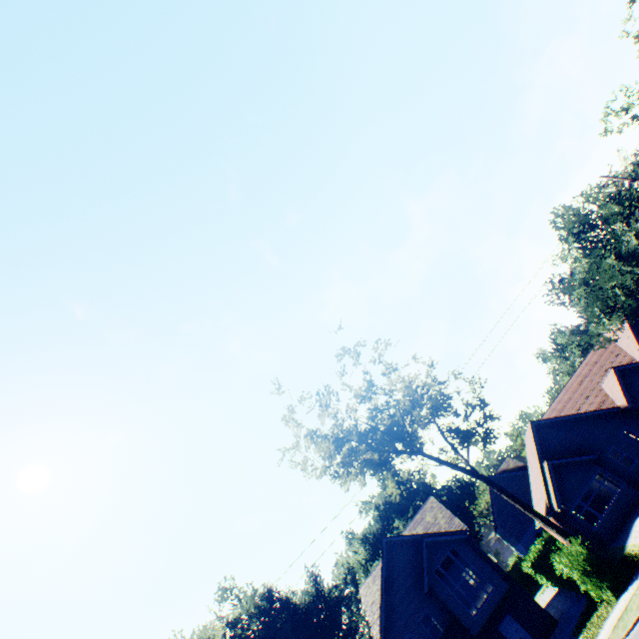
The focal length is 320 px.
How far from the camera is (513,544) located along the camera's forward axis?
178 feet

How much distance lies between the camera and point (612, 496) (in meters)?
31.0

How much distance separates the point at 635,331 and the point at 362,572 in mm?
56630

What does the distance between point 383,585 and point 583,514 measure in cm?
2128

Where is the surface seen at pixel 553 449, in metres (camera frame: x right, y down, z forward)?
(19.64, 10.93, 26.80)

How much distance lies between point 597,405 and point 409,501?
156 ft

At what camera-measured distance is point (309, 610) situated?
161 ft

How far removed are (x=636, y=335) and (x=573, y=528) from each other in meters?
17.7

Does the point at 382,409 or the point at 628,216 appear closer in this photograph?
the point at 382,409

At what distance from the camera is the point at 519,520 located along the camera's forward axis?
56.0 metres

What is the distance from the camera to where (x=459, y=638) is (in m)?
22.0

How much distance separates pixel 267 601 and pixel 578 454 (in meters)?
49.0

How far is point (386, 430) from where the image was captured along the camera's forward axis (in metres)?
24.3

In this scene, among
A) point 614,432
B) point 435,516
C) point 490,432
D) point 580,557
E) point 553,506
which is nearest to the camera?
point 580,557

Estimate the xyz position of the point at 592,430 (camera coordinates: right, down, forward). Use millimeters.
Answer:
(22649, 9234, 26500)

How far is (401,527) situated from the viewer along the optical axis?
2253 inches

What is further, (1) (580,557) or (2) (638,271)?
(2) (638,271)

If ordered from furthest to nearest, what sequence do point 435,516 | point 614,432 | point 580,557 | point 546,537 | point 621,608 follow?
point 546,537
point 435,516
point 614,432
point 580,557
point 621,608

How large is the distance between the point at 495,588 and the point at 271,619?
4295 cm

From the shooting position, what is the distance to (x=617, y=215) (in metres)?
27.2

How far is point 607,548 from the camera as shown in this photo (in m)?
21.9

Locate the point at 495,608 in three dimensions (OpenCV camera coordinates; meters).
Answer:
(12.65, 20.75, 22.94)

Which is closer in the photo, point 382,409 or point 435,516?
point 382,409
